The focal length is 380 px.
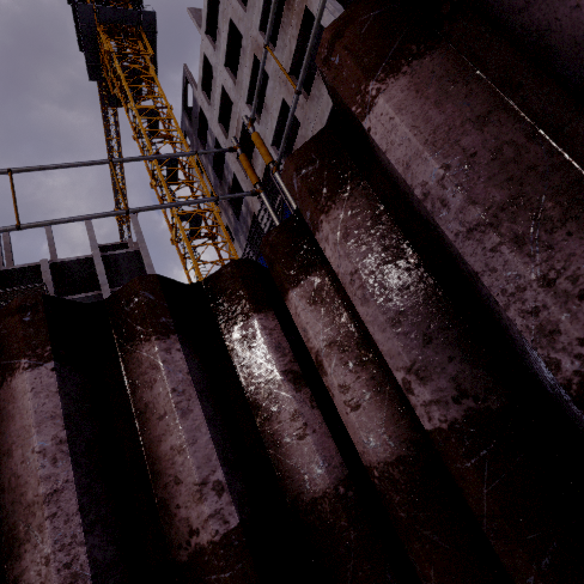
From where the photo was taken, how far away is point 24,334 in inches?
63.4

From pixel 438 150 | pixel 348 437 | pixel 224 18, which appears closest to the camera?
pixel 438 150

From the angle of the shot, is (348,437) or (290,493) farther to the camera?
(348,437)

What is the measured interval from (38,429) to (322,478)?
113cm

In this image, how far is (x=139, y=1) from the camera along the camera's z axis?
113ft

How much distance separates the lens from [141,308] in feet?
6.01

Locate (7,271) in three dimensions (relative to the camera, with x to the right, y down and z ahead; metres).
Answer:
(-23.26, -1.65, 31.76)

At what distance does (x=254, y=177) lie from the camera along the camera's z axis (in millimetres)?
2990

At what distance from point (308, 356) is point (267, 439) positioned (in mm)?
493

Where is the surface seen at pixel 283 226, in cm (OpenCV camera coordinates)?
(-4, -34, 202)

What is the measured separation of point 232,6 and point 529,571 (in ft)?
92.4

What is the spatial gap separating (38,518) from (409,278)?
1514mm

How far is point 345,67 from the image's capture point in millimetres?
1232

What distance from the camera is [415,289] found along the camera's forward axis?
128cm

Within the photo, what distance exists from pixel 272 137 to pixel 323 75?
22.0 metres

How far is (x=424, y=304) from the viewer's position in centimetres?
126

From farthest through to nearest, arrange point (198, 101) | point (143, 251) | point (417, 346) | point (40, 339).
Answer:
point (143, 251) → point (198, 101) → point (40, 339) → point (417, 346)

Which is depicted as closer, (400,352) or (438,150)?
(438,150)

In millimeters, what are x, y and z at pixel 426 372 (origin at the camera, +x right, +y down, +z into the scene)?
(429, 259, 1202)

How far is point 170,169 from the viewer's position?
24.1 metres

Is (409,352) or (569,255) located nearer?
(569,255)

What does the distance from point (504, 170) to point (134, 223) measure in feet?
131

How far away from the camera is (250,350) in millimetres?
1917
